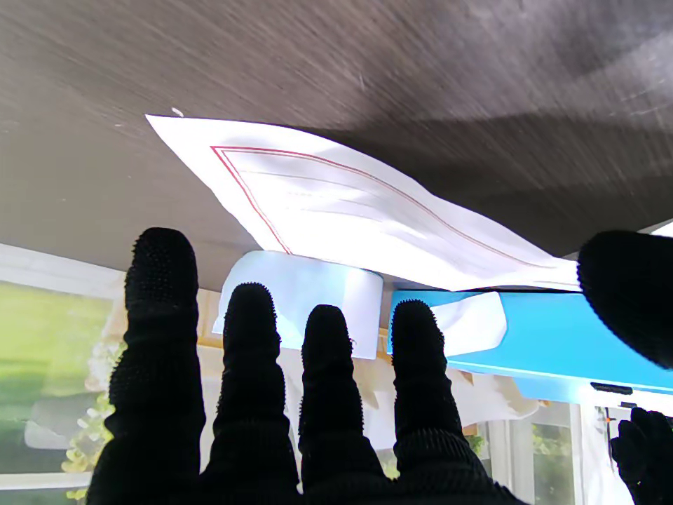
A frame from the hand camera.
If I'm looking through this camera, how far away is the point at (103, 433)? 402 mm
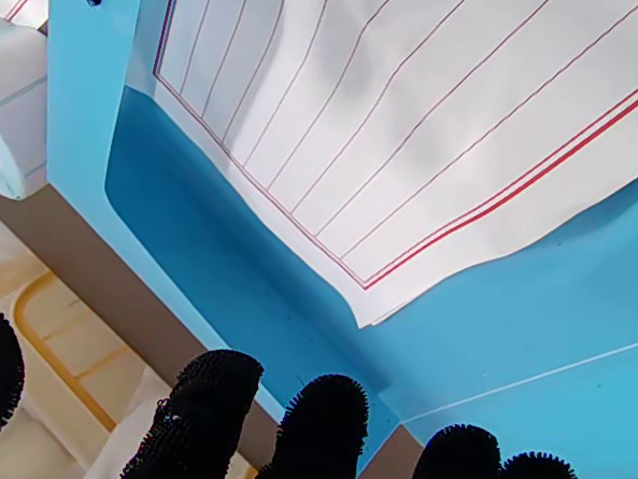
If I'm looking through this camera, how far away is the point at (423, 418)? 321 mm
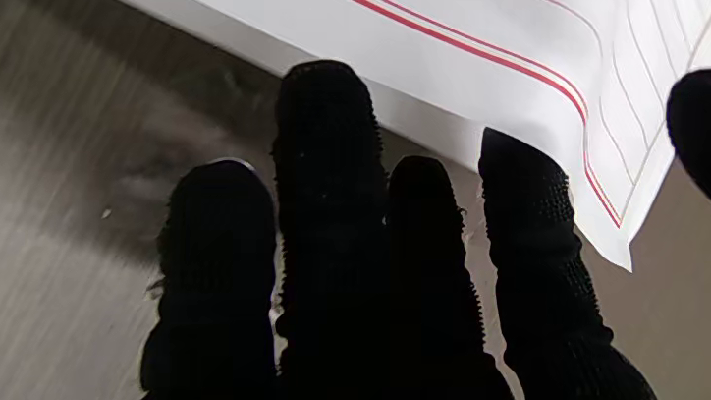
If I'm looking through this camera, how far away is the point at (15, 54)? 119 mm
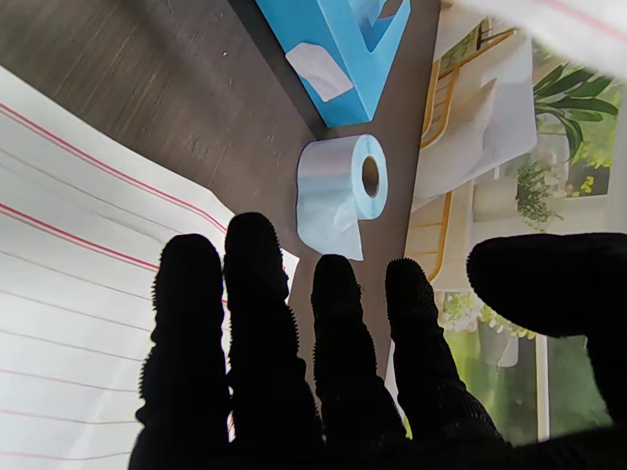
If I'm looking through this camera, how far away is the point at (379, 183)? 389 mm
